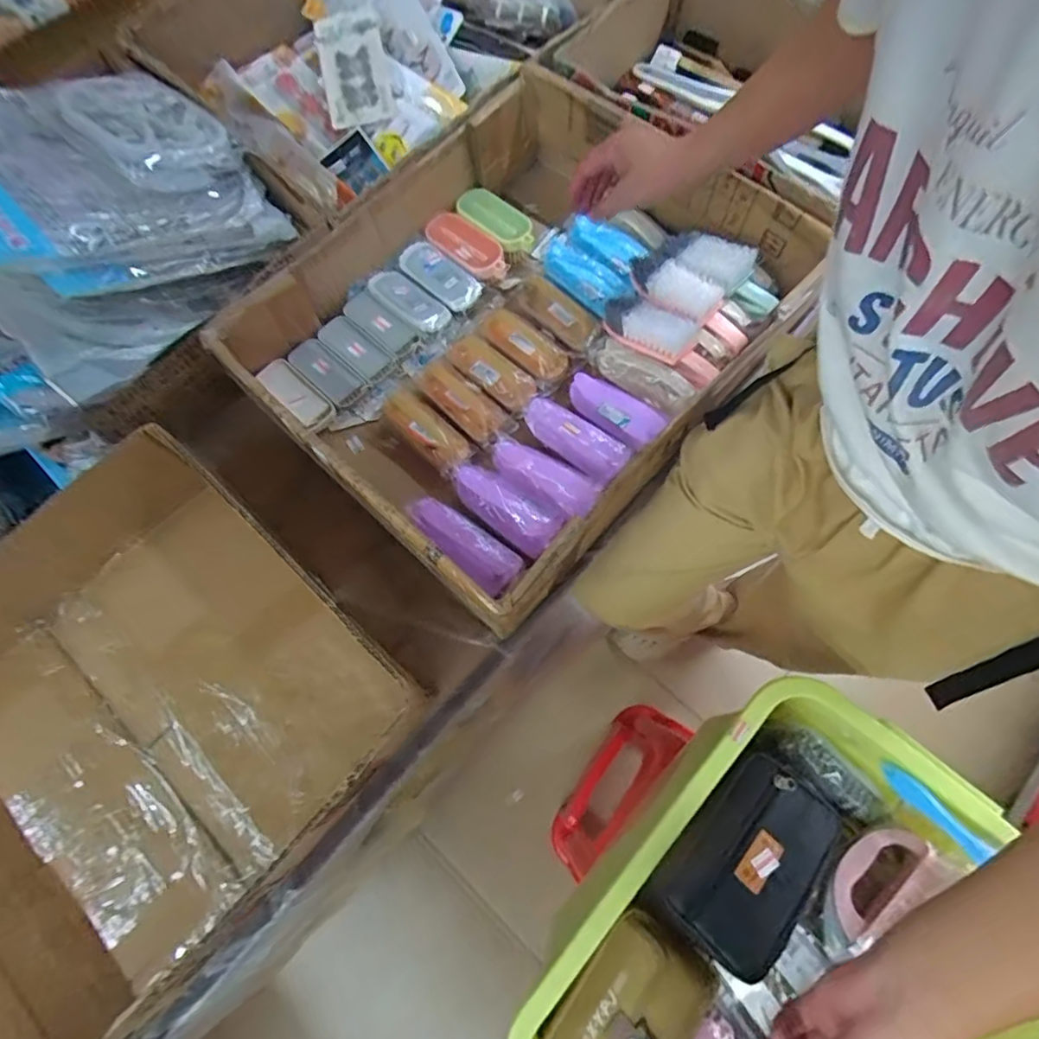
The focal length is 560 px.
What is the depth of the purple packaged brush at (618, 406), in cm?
68.0
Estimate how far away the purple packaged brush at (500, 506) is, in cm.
63.8
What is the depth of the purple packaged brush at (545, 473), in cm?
64.7
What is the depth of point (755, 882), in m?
0.515
